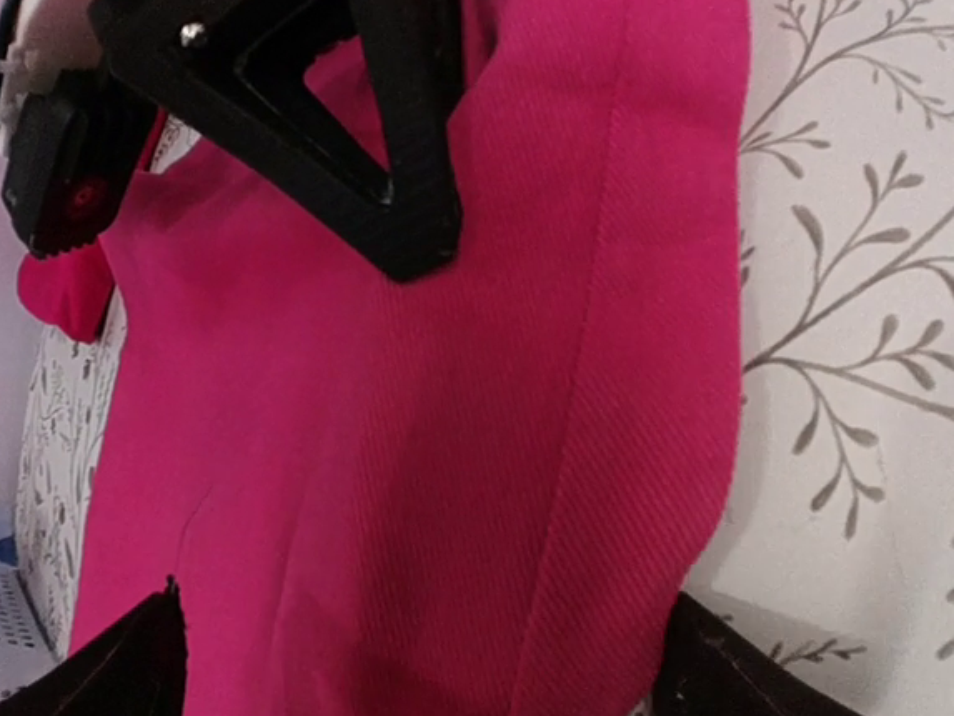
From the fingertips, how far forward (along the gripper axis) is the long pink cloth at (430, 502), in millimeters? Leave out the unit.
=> 18
